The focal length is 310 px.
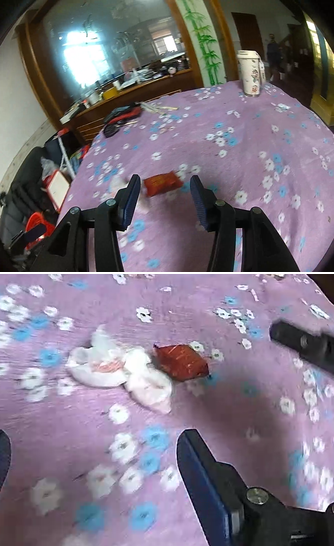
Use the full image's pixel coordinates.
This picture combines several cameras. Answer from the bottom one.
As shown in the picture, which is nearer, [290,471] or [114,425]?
[114,425]

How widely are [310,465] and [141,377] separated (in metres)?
0.224

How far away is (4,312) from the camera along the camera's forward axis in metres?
0.296

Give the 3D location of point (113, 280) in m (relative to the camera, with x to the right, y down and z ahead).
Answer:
(-0.072, -0.182, 0.405)

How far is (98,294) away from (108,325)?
0.205 ft

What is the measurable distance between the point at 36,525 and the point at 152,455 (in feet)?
0.372

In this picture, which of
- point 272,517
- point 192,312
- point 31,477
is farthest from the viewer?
point 192,312

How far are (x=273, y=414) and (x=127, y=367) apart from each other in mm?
194

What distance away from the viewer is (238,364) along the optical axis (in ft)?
1.286

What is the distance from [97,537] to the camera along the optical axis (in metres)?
0.209

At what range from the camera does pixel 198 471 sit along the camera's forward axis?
10.3cm

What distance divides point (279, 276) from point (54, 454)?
643 mm

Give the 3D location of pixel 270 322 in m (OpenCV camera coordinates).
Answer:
(0.182, -0.139, 0.495)

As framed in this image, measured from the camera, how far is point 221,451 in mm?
298

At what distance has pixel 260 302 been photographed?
0.530 meters

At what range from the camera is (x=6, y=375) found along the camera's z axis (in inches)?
9.97

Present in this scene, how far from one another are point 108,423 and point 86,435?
24 millimetres

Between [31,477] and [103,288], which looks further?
[103,288]

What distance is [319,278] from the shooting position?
245.5 cm

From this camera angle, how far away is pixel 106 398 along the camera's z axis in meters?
0.283

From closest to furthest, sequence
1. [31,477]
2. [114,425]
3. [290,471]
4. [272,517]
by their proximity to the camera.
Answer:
[272,517] < [31,477] < [114,425] < [290,471]

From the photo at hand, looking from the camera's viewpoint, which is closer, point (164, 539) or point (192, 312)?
point (164, 539)

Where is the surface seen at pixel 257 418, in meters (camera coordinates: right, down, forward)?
(0.103, 0.013, 0.343)
